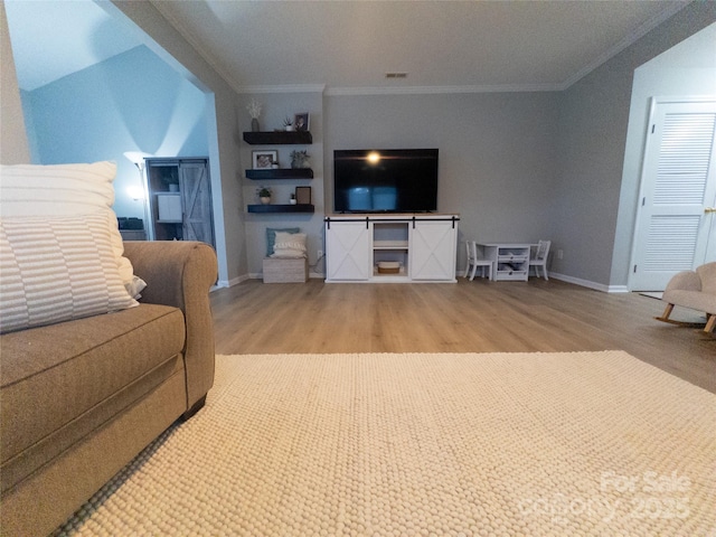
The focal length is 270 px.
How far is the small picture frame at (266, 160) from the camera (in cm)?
379.5
